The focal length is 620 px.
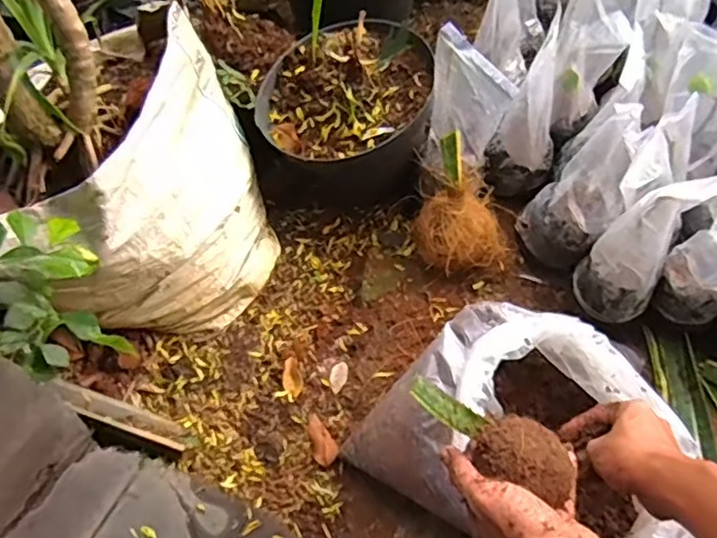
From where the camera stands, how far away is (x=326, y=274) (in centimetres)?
84.3

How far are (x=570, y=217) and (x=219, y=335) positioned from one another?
457 millimetres

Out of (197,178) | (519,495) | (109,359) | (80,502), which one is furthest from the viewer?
(109,359)

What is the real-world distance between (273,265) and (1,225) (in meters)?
0.34

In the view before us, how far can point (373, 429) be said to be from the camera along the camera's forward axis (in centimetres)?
67.9

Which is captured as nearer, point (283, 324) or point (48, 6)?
point (48, 6)

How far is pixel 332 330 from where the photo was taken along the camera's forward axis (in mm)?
803

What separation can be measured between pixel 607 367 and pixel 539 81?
0.34 meters

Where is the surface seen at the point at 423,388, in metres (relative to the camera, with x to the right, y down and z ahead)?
(0.046, 0.085, 0.441)

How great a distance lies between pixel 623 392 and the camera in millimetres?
596

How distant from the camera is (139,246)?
2.213ft

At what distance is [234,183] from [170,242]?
124 mm

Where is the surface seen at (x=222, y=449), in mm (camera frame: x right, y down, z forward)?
(-159, 212, 735)

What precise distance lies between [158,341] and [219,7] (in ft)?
1.44

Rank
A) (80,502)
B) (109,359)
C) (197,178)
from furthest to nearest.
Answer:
(109,359), (197,178), (80,502)

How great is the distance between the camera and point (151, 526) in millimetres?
657

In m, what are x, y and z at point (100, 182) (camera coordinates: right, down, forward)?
(-0.250, -0.084, 0.615)

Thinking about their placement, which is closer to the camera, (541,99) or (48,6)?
(48,6)

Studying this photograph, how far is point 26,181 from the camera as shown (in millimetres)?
680

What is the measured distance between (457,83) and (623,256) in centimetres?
26.8

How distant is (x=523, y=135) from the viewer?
0.79 m

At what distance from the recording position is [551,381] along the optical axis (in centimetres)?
66.3

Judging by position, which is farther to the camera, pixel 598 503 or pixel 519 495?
pixel 598 503
